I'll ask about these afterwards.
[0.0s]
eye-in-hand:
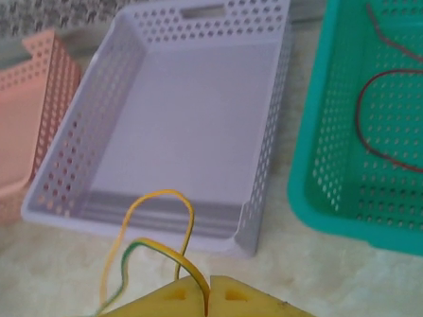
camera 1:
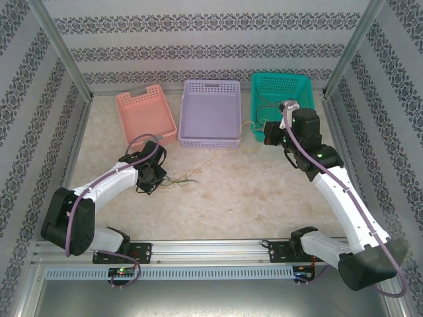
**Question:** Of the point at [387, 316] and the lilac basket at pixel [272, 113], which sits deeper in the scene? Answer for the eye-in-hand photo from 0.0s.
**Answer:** the lilac basket at pixel [272, 113]

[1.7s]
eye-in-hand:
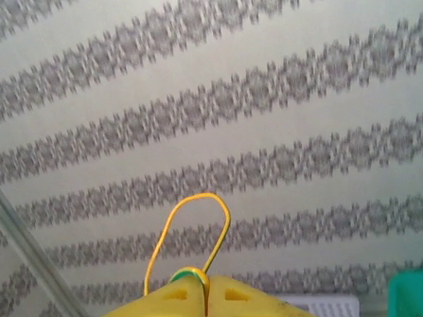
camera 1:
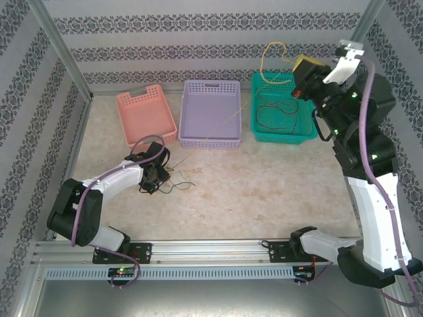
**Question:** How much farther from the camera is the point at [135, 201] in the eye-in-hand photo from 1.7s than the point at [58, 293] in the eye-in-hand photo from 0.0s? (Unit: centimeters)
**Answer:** 34.3 cm

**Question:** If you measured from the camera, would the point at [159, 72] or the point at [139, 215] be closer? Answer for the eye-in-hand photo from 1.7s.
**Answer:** the point at [159, 72]

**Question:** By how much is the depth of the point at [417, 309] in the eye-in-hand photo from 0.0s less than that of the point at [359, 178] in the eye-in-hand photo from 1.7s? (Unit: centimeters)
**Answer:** 28.8 cm

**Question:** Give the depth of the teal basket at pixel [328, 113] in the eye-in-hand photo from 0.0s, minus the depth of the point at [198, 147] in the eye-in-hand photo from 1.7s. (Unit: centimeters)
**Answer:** -32.2 cm

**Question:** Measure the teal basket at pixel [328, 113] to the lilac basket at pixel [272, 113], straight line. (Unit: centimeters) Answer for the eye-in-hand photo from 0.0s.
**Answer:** 6.5 cm

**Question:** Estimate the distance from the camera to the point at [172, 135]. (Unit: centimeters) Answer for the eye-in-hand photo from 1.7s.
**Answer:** 66.5 cm

